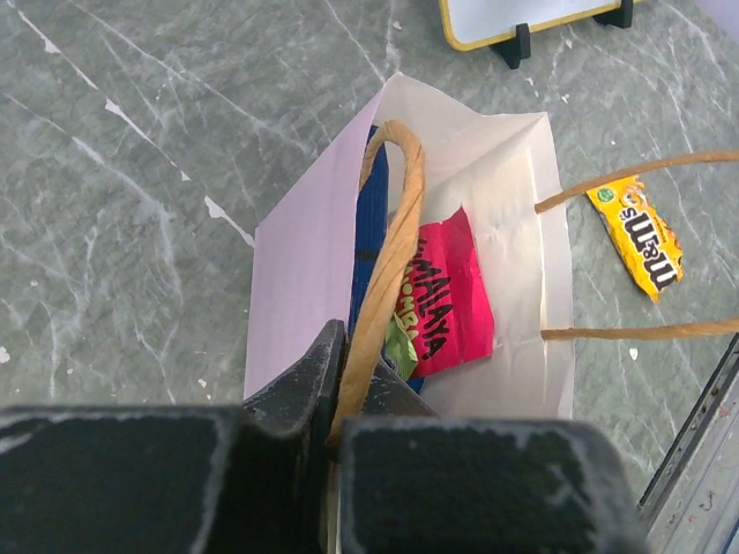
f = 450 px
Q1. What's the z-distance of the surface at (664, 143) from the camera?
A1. Depth: 0.479m.

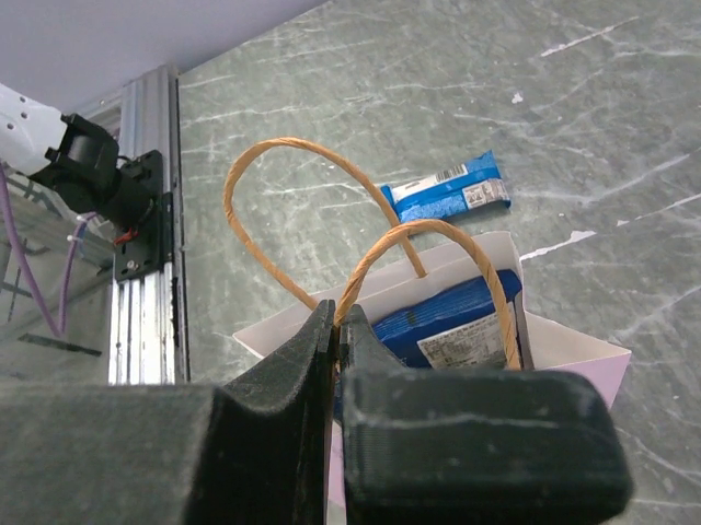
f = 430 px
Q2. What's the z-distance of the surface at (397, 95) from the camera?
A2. Depth: 0.530m.

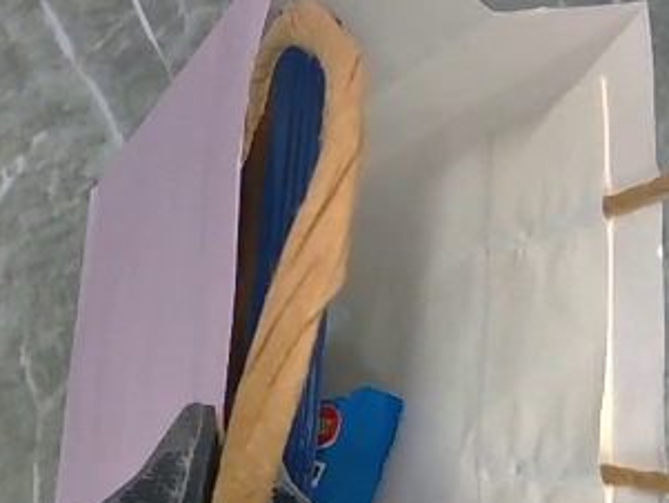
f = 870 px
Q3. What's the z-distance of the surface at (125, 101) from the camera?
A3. Depth: 0.403m.

